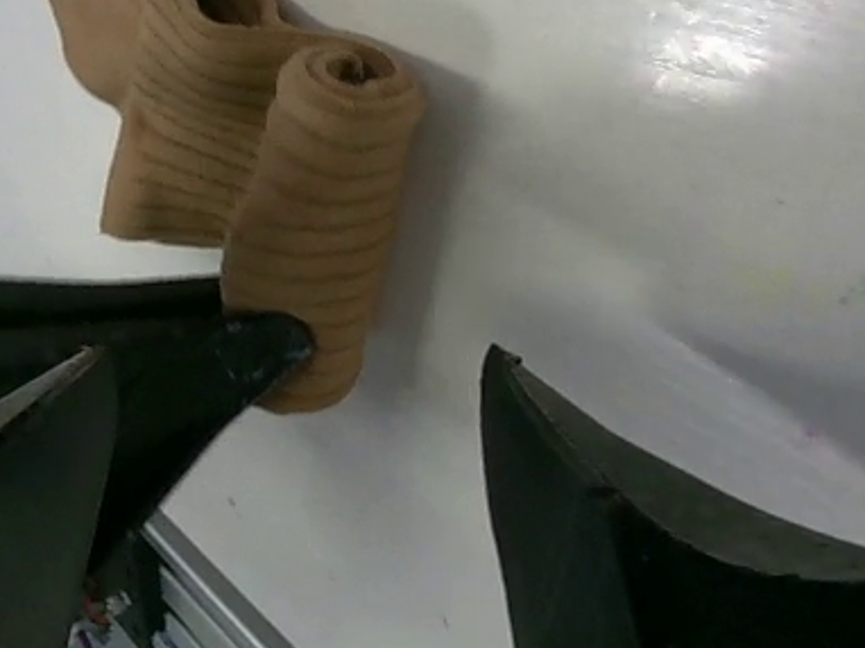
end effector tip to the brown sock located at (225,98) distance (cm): 8.8
